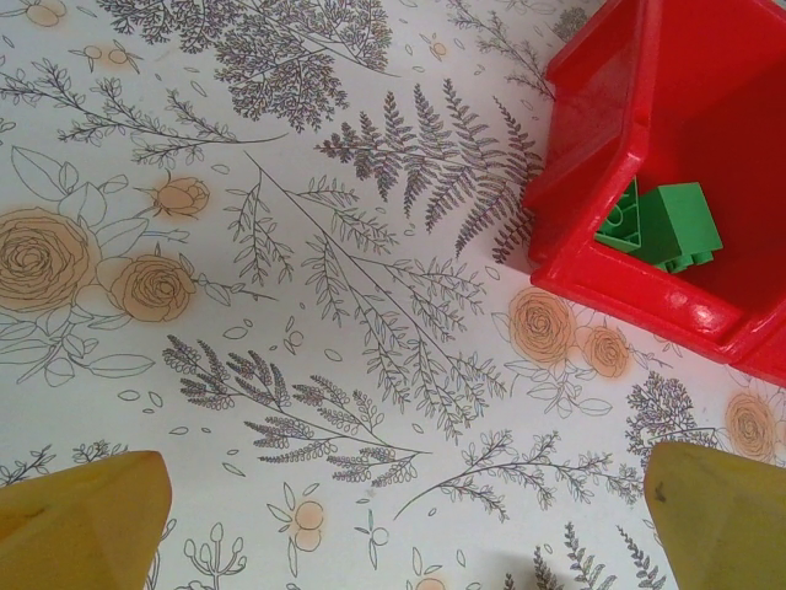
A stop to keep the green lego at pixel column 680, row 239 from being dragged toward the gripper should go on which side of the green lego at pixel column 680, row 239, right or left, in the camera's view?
left
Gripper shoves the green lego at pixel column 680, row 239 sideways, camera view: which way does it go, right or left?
right
